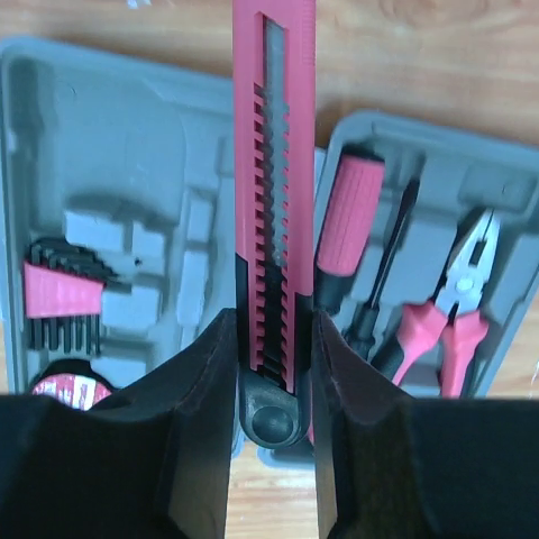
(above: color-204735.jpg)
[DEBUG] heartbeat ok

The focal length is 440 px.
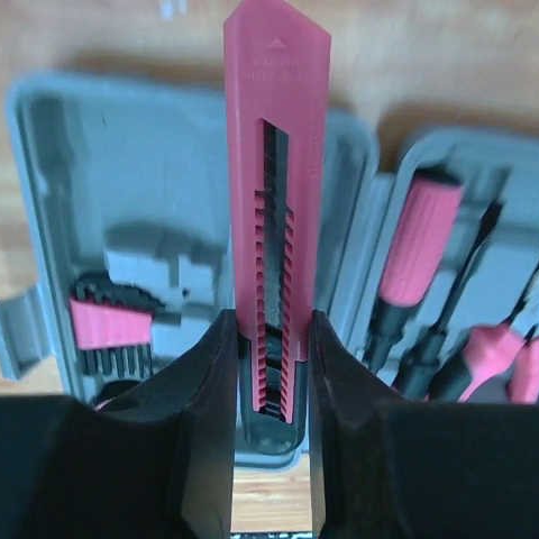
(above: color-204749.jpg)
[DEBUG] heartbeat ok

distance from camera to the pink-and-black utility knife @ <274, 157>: 4.3 inches.
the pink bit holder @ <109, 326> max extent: 1.3 inches.
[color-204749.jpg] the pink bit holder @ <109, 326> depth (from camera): 7.7 inches.
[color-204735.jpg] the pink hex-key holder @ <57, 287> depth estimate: 8.0 inches.
